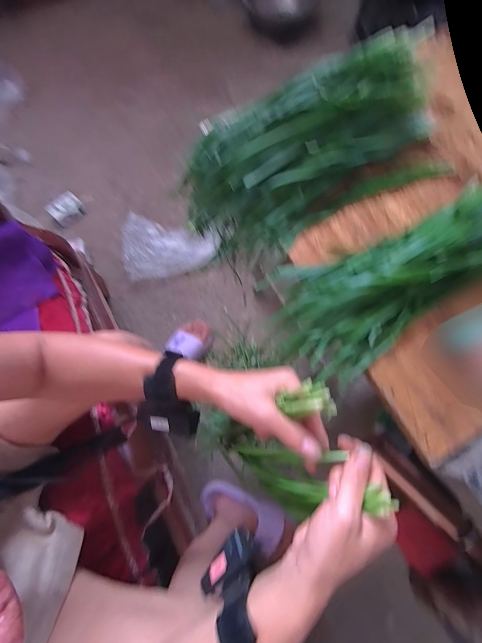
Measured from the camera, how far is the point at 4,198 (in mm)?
972

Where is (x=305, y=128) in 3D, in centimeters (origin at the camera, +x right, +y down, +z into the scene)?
(8.5, -25.6, 36.5)

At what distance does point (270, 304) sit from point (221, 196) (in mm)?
543

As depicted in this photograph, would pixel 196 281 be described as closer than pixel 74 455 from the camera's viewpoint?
No

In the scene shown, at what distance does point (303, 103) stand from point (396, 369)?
1.201 feet

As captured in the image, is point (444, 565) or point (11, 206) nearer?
point (444, 565)

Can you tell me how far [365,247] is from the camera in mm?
381

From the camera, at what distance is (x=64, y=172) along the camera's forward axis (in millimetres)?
1138

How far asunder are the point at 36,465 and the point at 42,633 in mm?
196

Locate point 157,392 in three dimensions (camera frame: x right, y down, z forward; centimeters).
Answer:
(-9.3, 7.9, 31.0)

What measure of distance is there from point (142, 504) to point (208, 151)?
63.7cm

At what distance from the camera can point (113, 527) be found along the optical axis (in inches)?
18.36

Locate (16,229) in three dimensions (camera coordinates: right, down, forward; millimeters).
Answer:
(-420, -172, 517)

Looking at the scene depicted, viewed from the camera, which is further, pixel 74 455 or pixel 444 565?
pixel 444 565

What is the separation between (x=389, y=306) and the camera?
12.92 inches

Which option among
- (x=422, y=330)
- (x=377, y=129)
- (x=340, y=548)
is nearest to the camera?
(x=340, y=548)

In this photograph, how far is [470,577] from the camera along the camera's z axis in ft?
2.062

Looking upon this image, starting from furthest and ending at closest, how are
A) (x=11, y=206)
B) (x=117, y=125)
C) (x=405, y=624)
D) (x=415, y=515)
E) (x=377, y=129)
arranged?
1. (x=117, y=125)
2. (x=11, y=206)
3. (x=415, y=515)
4. (x=405, y=624)
5. (x=377, y=129)

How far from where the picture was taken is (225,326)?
930mm

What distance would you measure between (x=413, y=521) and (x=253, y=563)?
793 millimetres

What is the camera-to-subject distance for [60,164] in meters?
1.138

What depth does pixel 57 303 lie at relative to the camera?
22.85 inches

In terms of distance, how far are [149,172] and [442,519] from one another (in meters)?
1.536
